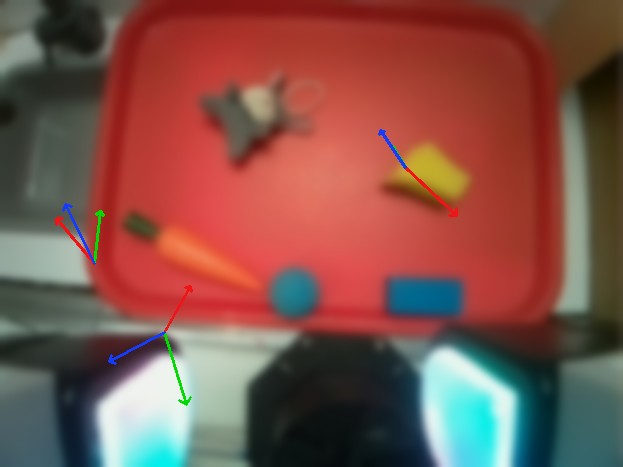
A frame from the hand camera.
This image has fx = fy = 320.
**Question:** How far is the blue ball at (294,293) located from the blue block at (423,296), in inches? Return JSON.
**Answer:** {"result_in": 4}

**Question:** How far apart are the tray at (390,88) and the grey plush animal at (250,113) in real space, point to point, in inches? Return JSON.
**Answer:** {"result_in": 5}

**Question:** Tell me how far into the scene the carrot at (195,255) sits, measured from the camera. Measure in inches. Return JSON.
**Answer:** {"result_in": 11}

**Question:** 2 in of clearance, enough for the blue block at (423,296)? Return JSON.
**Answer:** {"result": true}

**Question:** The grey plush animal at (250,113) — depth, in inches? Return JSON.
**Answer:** {"result_in": 10}

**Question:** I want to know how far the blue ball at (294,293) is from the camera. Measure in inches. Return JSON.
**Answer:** {"result_in": 10}

